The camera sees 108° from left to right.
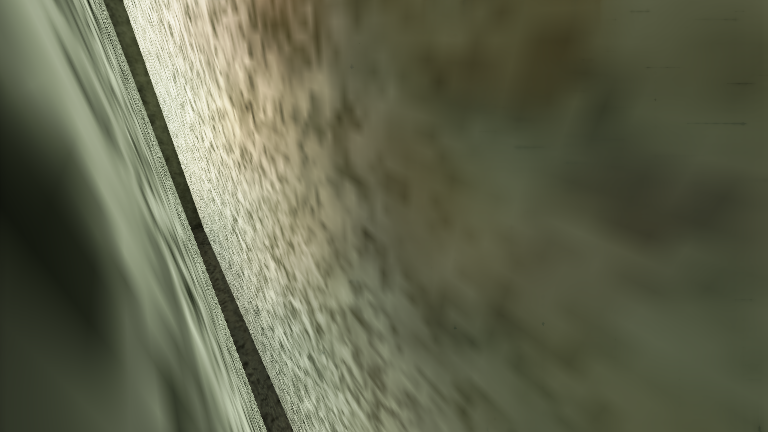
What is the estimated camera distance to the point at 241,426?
0.459ft

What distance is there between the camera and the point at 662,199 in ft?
0.271

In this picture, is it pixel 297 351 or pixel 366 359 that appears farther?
pixel 297 351

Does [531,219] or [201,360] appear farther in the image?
[531,219]

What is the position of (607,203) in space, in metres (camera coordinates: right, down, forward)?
(0.074, -0.004, 0.094)

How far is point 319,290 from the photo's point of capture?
382 millimetres

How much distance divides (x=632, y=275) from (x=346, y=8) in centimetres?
19.1

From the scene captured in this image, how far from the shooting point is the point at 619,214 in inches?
3.62

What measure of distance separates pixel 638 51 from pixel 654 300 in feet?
0.248

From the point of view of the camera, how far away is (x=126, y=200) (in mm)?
66

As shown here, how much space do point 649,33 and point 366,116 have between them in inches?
5.37

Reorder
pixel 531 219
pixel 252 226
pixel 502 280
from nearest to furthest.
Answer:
pixel 531 219
pixel 502 280
pixel 252 226

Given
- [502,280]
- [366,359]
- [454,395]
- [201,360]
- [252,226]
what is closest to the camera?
[201,360]

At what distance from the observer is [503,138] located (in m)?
0.115

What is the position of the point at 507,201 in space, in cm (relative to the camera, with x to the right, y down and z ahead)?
(5.3, -0.6, 12.2)

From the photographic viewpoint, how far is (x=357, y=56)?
0.172 metres

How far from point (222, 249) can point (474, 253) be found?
6.302 feet

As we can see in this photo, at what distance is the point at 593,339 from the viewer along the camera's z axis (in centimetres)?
11.1

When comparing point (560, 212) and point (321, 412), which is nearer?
point (560, 212)

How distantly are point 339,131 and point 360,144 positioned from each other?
2.8 centimetres

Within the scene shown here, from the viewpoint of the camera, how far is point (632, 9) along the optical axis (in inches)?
2.99

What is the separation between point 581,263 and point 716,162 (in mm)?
47

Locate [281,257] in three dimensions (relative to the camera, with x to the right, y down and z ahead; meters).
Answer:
(-0.183, 0.074, 0.506)
